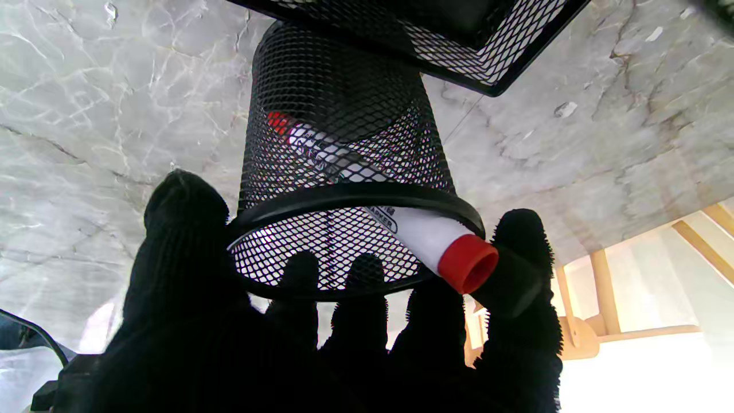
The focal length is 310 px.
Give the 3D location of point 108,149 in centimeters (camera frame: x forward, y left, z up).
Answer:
(18.6, 15.0, 3.7)

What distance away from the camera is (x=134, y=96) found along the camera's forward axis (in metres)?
0.16

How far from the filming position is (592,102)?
183 millimetres

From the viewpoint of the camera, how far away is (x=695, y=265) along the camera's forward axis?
312 millimetres

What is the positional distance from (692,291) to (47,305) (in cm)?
77.2

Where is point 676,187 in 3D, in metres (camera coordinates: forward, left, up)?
(0.278, -0.287, 0.021)

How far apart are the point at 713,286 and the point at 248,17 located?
0.45 meters

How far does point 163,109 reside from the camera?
16.5 cm

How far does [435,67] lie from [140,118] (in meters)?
0.16

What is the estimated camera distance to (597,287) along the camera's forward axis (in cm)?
38.7

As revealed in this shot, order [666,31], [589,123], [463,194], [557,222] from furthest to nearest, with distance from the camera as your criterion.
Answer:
[557,222] > [463,194] > [589,123] > [666,31]

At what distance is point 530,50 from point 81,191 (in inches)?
11.10

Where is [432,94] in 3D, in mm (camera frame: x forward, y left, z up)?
(170, -40, 63)

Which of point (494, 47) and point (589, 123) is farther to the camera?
point (589, 123)

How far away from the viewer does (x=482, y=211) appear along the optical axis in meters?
0.29

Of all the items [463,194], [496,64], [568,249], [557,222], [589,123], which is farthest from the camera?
[568,249]

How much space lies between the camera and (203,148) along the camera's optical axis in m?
0.19

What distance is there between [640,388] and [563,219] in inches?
7.42

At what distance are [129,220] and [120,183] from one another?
5.5 centimetres

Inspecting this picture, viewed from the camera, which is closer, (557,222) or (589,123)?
(589,123)

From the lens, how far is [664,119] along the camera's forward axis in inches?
7.90

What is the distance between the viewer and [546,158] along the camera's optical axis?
0.23 m

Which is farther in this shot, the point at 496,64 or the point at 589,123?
the point at 589,123
